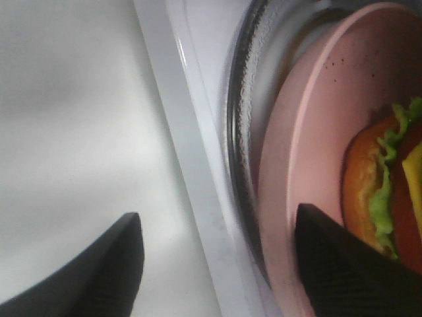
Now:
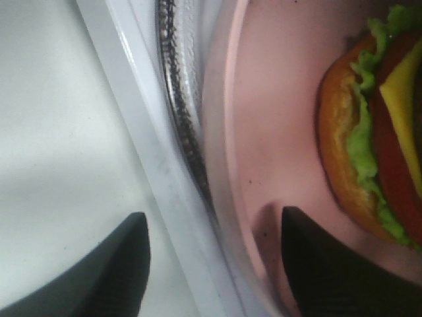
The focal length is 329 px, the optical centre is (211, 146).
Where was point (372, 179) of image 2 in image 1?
[387, 235]
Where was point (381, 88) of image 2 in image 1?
[403, 163]
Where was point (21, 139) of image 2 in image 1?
[99, 180]
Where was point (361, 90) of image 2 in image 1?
[385, 161]
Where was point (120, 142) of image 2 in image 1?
[173, 184]
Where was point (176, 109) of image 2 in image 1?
[234, 166]
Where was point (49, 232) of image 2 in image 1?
hidden
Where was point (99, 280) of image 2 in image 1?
on the gripper
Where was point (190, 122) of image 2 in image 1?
[244, 178]
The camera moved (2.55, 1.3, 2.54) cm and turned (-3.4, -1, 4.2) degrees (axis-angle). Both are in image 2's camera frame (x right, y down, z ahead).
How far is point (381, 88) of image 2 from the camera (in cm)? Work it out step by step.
In image 1: (403, 163)
Lens distortion: small
With the camera's turn undone = (403, 163) rotated by (3.4, 1, -4.2) degrees = (411, 129)
Shift in y = 129 - 88 = 41 px
Pixels from centre = 129 - 146 = -17 px
Depth = (focal length * move down - pixels from centre * move ahead) / shift = (329 * 1.3 - (-17) * 2.54) / 41 = (427.7 - (-43.18)) / 41 = 470.88 / 41 = 11.5 cm
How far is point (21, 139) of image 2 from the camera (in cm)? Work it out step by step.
In image 1: (99, 180)
Lens distortion: small
With the camera's turn undone = (99, 180) rotated by (3.4, 1, -4.2) degrees = (108, 168)
Shift in x = 108 - 21 = 87 px
Pixels from centre = 108 - 211 = -103 px
Depth = (focal length * move right - pixels from centre * move ahead) / shift = (329 * 2.55 - (-103) * 2.54) / 87 = (838.95 - (-261.62)) / 87 = 1100.57 / 87 = 12.7 cm
